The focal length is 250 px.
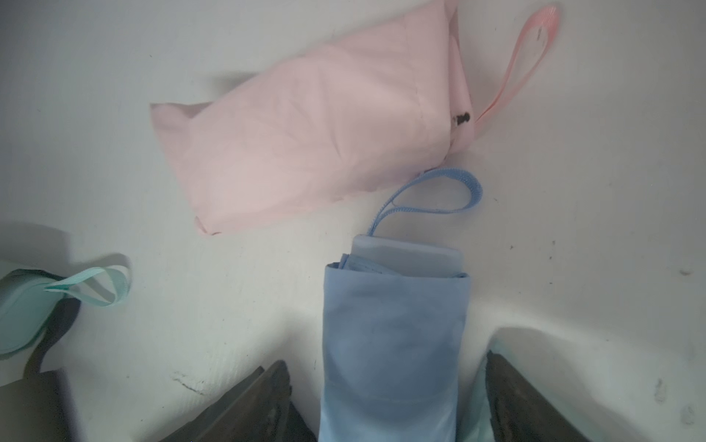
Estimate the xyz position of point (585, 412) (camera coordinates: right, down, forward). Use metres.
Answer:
(0.106, 0.083, 0.118)

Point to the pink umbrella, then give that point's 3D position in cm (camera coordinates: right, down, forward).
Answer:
(313, 125), at (-2.5, -4.6, 11.8)

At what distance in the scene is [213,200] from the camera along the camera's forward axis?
0.138m

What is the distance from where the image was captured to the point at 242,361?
16.8 centimetres

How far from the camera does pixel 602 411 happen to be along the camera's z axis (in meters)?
0.117

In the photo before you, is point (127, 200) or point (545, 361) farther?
point (127, 200)

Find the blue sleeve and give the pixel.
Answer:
(388, 382)

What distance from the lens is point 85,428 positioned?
202 mm

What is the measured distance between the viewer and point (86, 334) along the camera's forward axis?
0.681 ft

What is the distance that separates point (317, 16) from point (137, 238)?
0.213 metres

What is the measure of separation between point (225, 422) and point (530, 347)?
136mm

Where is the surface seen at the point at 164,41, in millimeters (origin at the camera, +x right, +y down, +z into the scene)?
(-173, -150, 213)

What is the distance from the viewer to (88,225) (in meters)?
0.216

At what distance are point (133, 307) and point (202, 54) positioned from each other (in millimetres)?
197

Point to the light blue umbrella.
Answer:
[404, 259]

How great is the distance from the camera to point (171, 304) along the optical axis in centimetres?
18.7

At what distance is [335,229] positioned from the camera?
0.509ft

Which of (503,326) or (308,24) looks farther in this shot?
(308,24)

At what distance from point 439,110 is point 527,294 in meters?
0.097

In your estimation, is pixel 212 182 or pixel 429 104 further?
pixel 212 182
